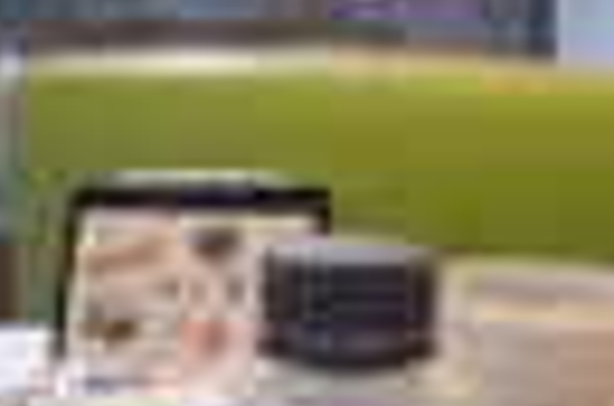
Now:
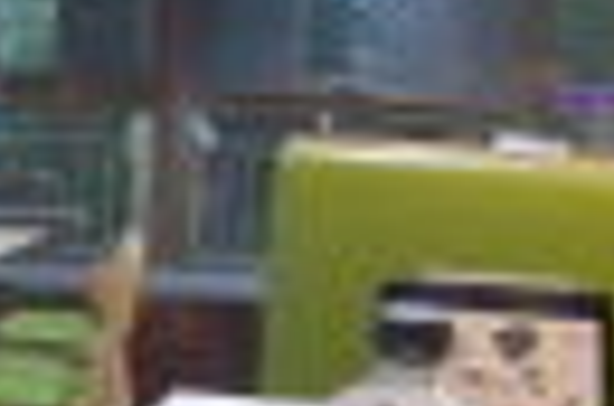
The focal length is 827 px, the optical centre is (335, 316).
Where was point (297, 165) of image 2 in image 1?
[39, 83]
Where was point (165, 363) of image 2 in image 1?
out of view
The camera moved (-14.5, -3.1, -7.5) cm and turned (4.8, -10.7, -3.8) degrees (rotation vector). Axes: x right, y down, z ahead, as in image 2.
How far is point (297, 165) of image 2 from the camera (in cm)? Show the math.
In image 1: (39, 83)
Lens distortion: too large to triangulate
Estimated depth ≈ 135.9 cm
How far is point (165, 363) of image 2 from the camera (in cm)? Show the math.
In image 1: out of view, so can't triangulate
Estimated depth ≈ 286.8 cm
